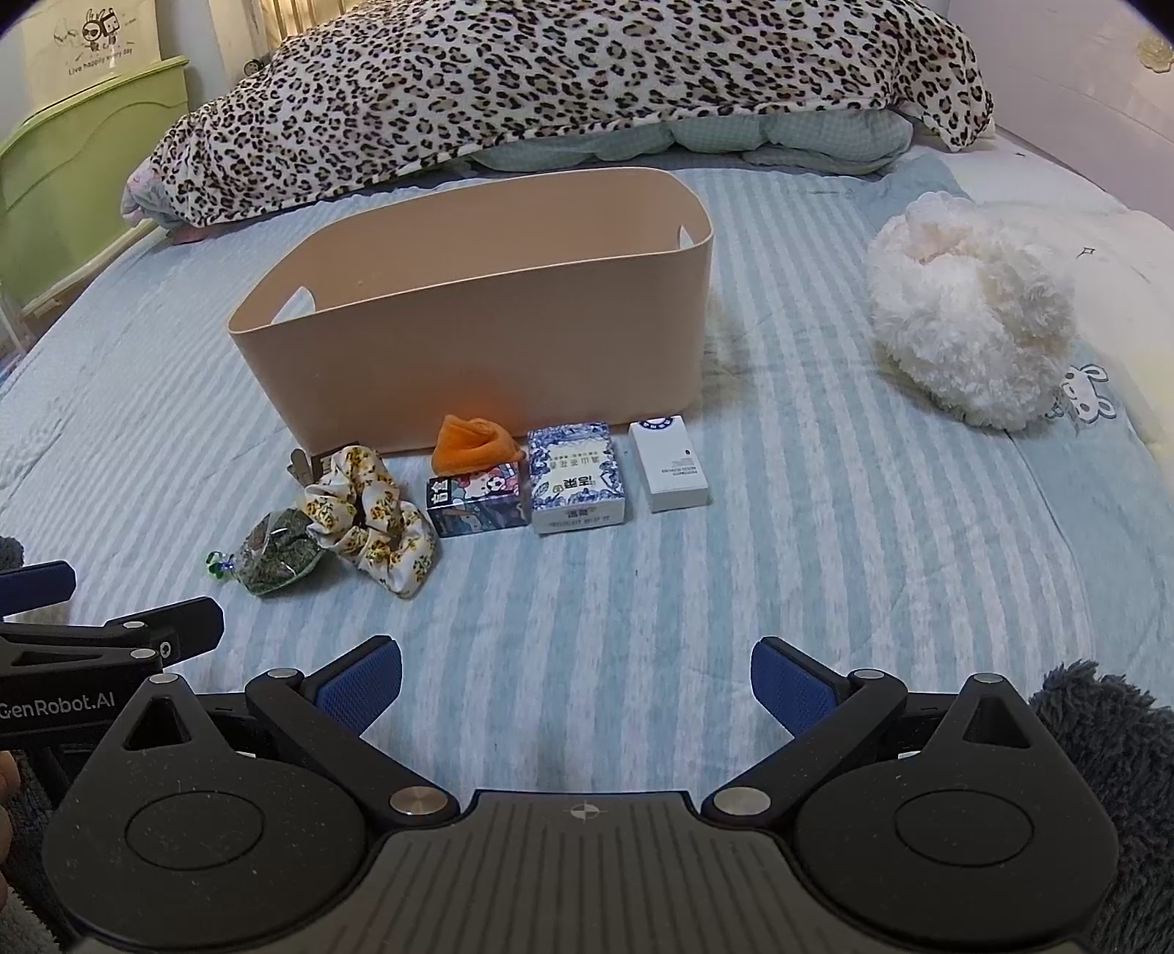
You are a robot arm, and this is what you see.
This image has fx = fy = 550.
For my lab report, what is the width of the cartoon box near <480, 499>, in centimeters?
3.0 cm

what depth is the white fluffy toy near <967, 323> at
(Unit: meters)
0.271 m

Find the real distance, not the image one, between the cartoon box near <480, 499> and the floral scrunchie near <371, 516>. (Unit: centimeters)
5.7 cm

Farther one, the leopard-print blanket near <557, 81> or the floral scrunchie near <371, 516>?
The leopard-print blanket

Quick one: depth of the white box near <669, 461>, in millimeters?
293 mm

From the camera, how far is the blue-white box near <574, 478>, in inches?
11.1 in

